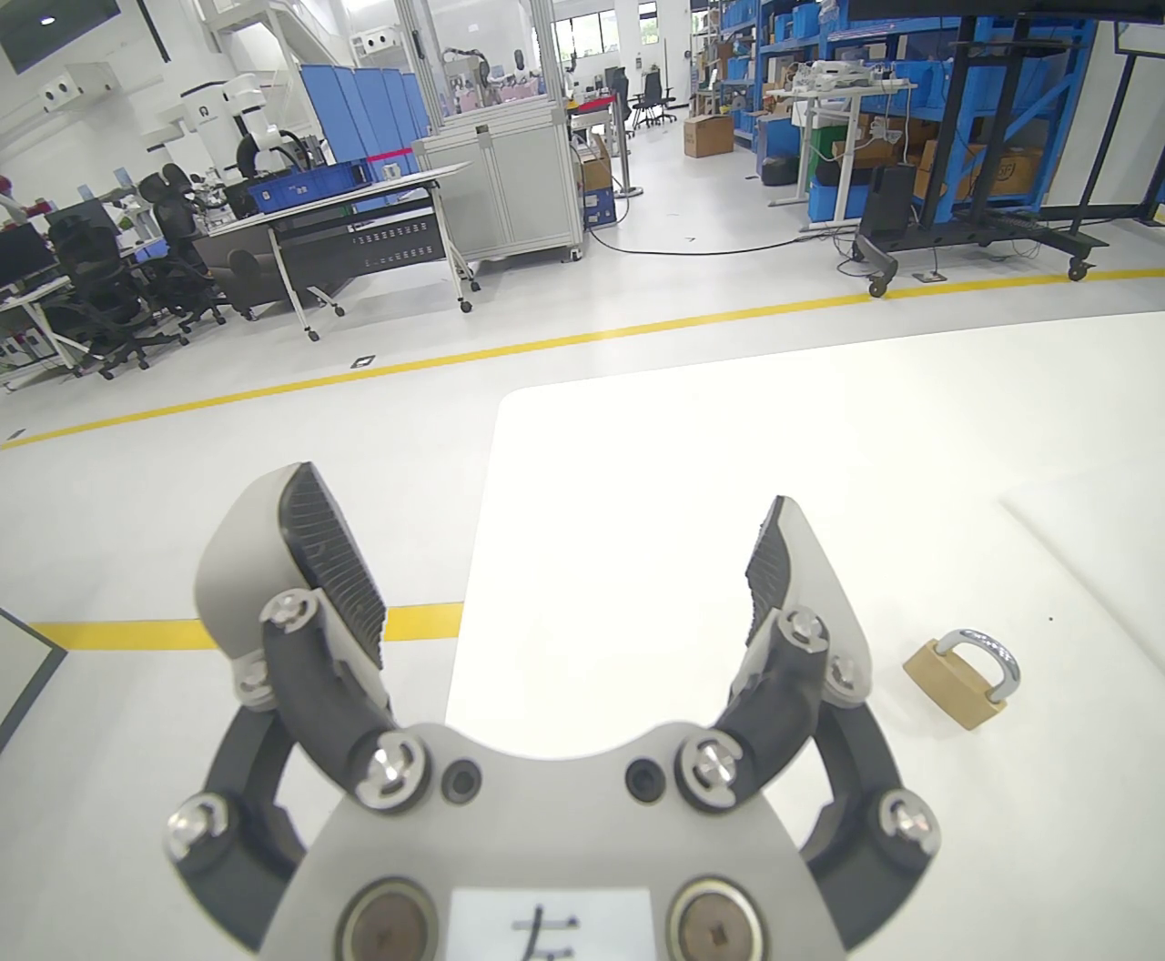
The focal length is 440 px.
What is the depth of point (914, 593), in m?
0.283
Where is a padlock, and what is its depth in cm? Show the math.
Pixel: (967, 676)
Edges: (934, 640), (1003, 708)
Size in pixels = sqrt((1003 - 934)^2 + (708 - 640)^2) = 97 px
Physical size: about 4.5 cm
Depth = focal length * physical size / size in pixels = 440 * 4.5 / 97 = 20.4 cm
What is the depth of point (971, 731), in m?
0.224
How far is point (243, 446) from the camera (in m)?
2.012
